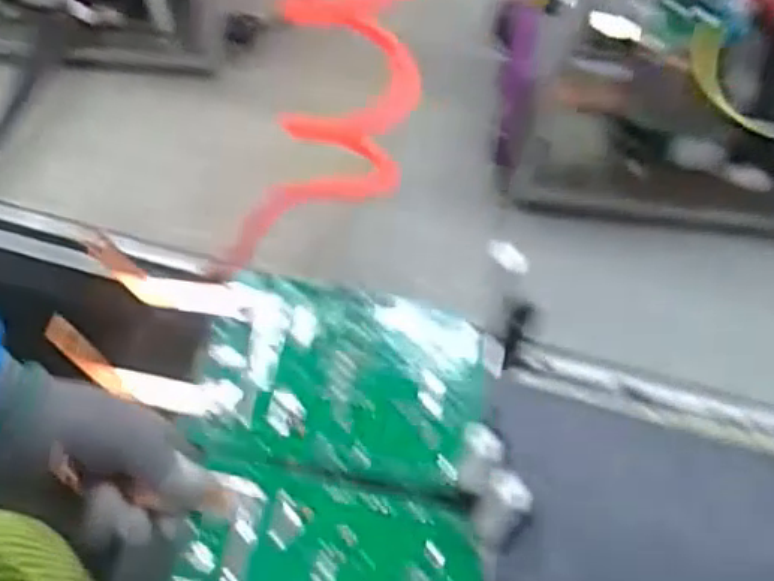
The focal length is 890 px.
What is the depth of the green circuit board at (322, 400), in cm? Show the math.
Edge pixels: (200, 361), (488, 406)
Actual span ≈ 17.1 cm
Span in the image = sqrt((488 - 200)^2 + (406 - 361)^2) = 291 px
Distance = focal length * actual span / span in the image = 890 * 17.1 / 291 = 52.3 cm
